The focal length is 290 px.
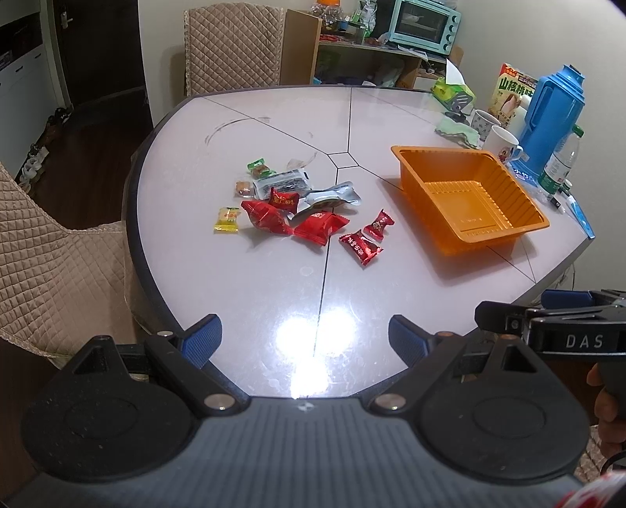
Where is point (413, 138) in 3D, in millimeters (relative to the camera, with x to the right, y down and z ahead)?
(257, -258, 624)

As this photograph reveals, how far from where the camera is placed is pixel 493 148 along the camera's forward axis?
1.937 feet

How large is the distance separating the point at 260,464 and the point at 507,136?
837 millimetres

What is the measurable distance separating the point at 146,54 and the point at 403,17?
130.6cm

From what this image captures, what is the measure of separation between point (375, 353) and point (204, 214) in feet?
0.972

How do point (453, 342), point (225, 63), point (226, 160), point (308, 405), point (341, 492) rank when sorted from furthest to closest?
point (225, 63)
point (226, 160)
point (453, 342)
point (308, 405)
point (341, 492)

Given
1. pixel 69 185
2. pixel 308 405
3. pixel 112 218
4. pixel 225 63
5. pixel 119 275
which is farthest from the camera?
pixel 69 185

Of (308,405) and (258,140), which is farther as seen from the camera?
(258,140)

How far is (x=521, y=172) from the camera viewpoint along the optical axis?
57.4cm

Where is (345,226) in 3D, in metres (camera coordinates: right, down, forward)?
(0.058, -0.031, 0.420)

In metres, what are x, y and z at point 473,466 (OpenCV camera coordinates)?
(0.031, 0.040, 0.035)

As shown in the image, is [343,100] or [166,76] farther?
[166,76]

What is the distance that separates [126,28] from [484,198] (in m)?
3.000

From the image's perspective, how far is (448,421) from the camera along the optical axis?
0.048 meters

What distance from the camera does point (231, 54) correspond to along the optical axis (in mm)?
1057

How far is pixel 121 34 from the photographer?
173.2 centimetres

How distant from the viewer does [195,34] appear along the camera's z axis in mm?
926

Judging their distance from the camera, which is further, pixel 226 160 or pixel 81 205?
pixel 81 205

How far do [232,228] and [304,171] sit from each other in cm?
15.2

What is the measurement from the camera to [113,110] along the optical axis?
2.030 metres

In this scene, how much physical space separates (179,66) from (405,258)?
1465 millimetres

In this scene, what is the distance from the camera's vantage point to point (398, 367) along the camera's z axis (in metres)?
0.298

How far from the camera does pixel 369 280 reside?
366mm
